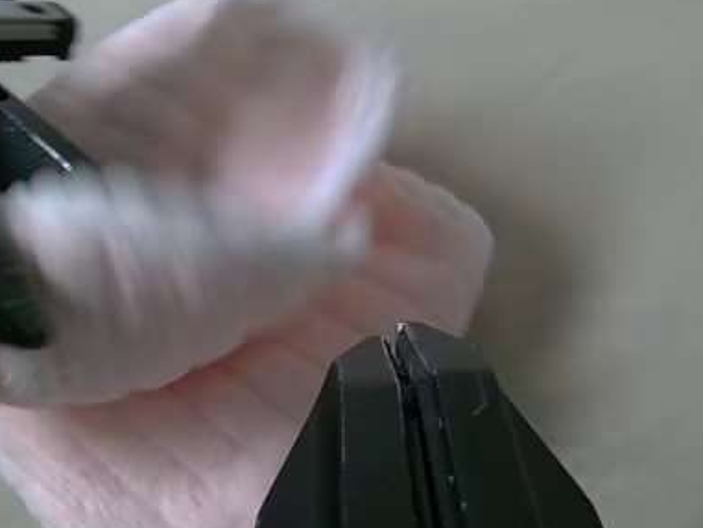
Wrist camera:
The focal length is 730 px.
> Estimate how far from the lens the towel @ (189, 501) is. I need it in cm. Just the number.
14
> Depth check: is pixel (316, 69) in front of pixel (218, 296) from the camera's point of view? Answer yes or no.
no
> What's the camera depth reading for pixel (462, 492), in cm? Just the number.
6
